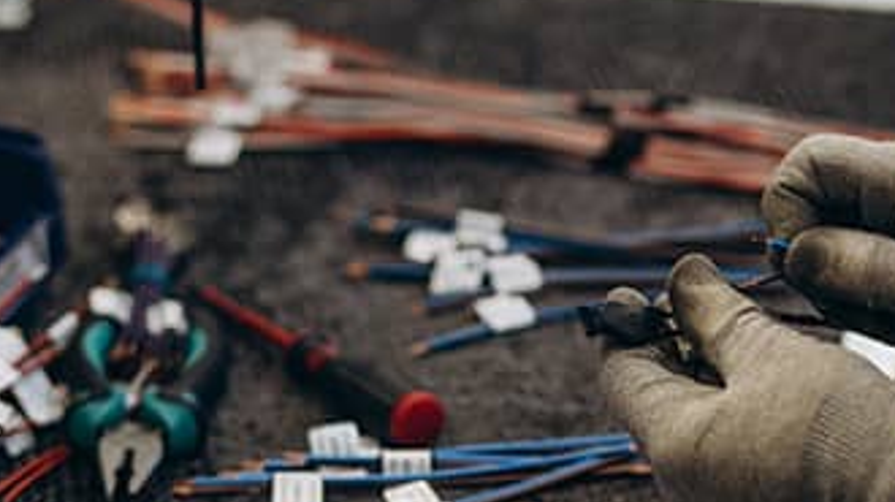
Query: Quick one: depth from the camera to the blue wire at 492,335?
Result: About 122.9 cm from the camera.
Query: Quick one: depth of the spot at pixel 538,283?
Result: About 125.8 cm from the camera.
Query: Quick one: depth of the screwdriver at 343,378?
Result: About 116.3 cm from the camera.
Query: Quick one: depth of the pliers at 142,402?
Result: About 111.6 cm from the camera.
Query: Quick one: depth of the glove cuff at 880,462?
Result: About 95.7 cm from the camera.
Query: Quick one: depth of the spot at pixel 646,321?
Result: About 103.6 cm from the camera.
